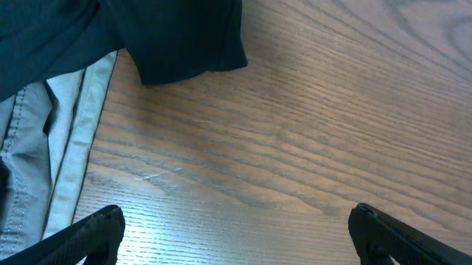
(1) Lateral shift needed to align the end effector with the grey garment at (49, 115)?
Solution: left by 13.3 centimetres
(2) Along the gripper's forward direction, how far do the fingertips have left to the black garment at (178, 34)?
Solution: 12.6 centimetres
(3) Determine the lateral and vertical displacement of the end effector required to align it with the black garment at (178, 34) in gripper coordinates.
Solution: left by 4.5 centimetres and up by 6.0 centimetres
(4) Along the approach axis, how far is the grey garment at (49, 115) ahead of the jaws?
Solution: 8.6 centimetres
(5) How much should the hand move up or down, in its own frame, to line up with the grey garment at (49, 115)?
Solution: up by 0.9 centimetres
